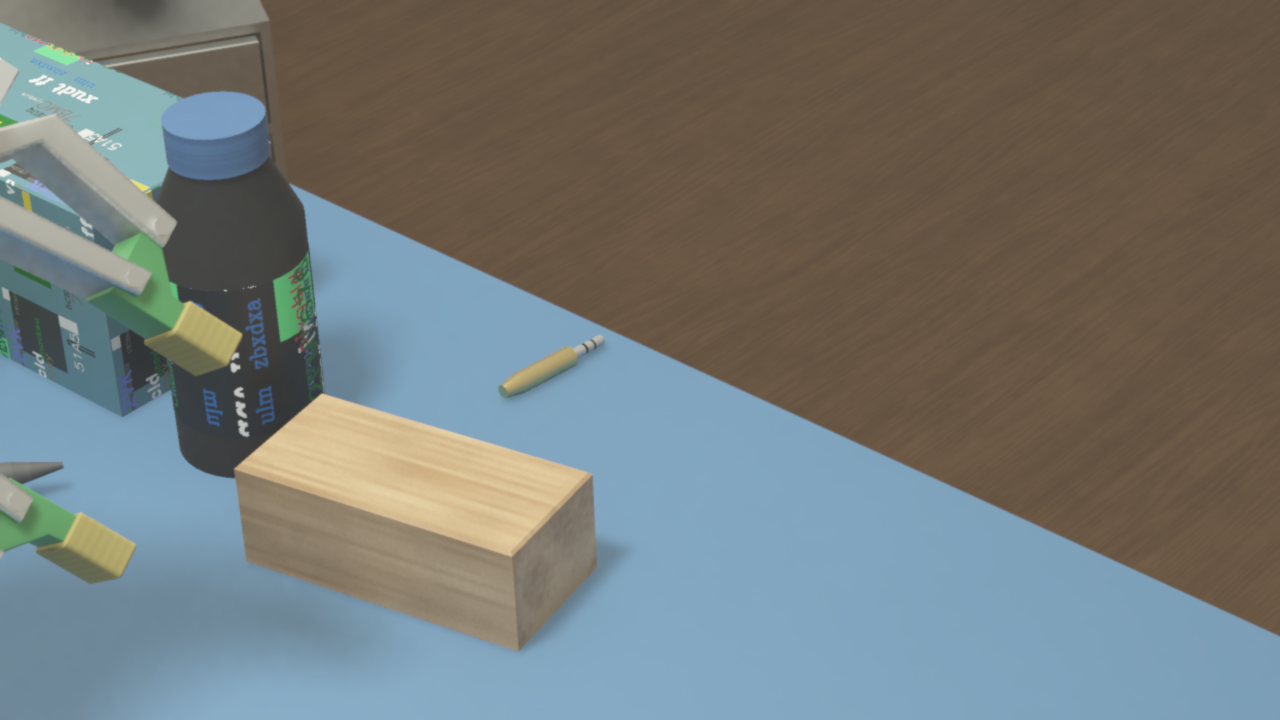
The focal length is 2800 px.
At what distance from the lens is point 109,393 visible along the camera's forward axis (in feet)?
2.872

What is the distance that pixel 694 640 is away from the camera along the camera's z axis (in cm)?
77.4

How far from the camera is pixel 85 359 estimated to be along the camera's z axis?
876 millimetres

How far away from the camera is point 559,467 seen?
0.787 meters

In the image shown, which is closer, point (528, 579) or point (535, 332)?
point (528, 579)

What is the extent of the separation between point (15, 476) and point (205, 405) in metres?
0.060

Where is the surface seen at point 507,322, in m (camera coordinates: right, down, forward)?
(-0.044, -0.012, 0.919)

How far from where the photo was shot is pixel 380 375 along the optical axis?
2.934 feet

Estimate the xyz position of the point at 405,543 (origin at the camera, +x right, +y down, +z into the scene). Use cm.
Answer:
(-6.5, 5.1, 77.2)

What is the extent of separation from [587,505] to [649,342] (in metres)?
1.881

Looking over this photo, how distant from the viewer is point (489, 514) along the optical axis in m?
0.769

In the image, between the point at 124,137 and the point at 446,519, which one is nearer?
the point at 446,519

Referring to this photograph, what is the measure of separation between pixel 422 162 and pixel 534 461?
2.219m

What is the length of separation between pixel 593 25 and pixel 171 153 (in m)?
2.478

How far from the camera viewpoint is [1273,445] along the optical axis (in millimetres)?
2489

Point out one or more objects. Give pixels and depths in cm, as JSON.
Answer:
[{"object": "bottle", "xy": [237, 278], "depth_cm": 81.0}, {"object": "block", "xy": [418, 520], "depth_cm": 76.7}]

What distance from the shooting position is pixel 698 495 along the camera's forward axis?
83.3 centimetres

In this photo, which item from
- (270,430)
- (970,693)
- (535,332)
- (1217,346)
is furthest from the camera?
(1217,346)
